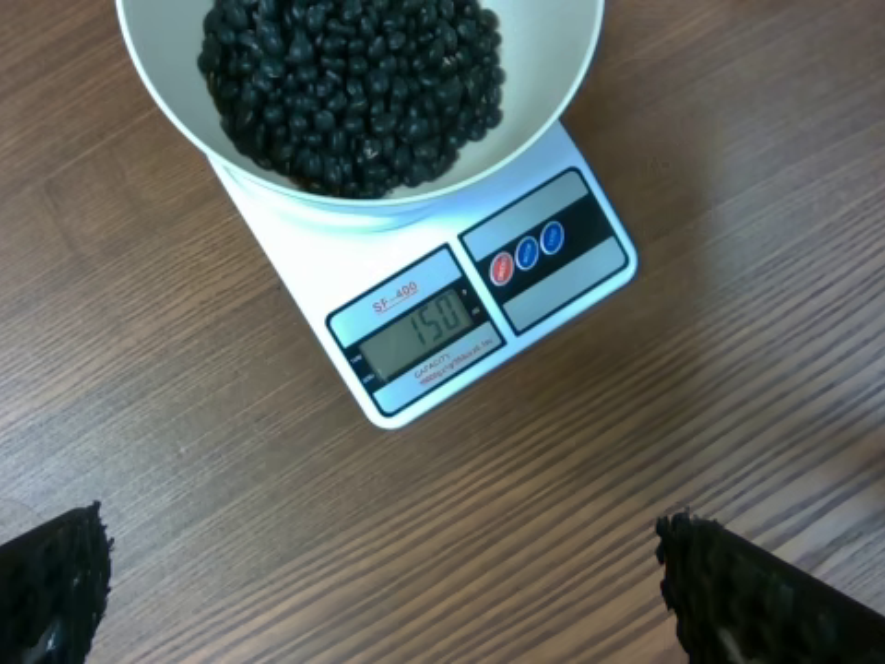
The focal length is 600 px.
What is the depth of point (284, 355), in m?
0.293
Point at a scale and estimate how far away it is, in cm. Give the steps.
Pixel: (432, 296)
Edges: (299, 304), (569, 138)
Apparent size = sqrt((569 - 299)^2 + (304 - 138)^2) = 317 px
Real size ≈ 15.0 cm
Distance from the camera = focal length * real size / apparent size = 600 * 15.0 / 317 = 28.4 cm
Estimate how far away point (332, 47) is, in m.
0.237
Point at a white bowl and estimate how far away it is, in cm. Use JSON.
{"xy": [548, 26], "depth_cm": 23.8}
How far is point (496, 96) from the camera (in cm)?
25.9
